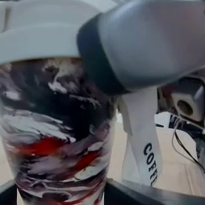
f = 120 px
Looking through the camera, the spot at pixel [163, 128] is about 0.505 m away.
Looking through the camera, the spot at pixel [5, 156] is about 0.208 m away.
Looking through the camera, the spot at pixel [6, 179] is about 0.140 m away.
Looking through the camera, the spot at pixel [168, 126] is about 0.960 m away.
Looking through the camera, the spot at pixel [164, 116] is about 0.982 m away.
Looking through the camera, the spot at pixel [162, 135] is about 0.432 m away.
